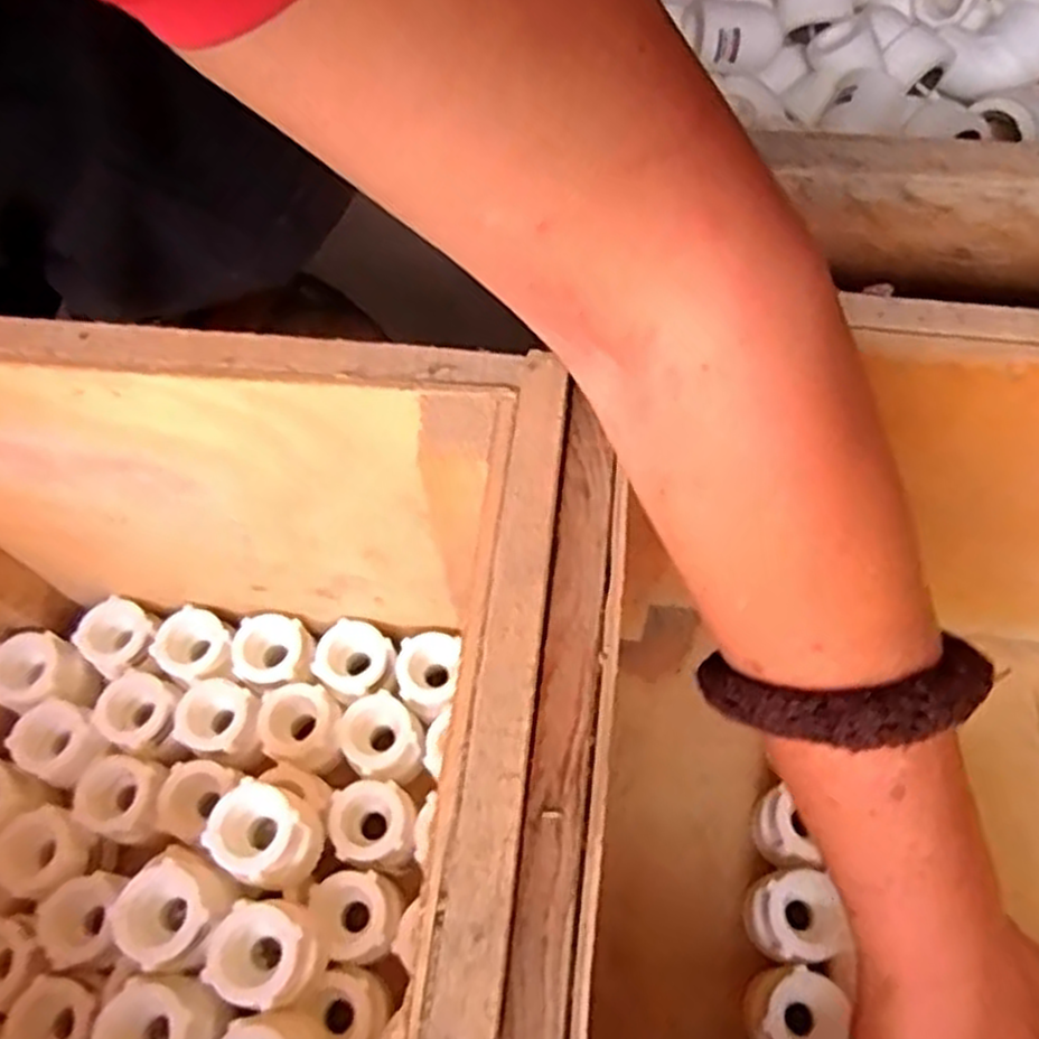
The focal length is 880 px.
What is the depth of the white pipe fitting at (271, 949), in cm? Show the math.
Opposite edges: (205, 955), (327, 956)
Actual span ≈ 5.0 cm
Apparent span = √((327 − 205)² + (956 − 955)²) = 122 px
Depth = focal length × actual span ÷ apparent span = 880 × 5.0 ÷ 122 = 36.1 cm
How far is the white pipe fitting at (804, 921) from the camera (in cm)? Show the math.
Opposite edges: (744, 916), (846, 916)
Actual span ≈ 4.7 cm
Apparent span = 846 − 744 = 102 px
Depth = focal length × actual span ÷ apparent span = 880 × 4.7 ÷ 102 = 40.5 cm
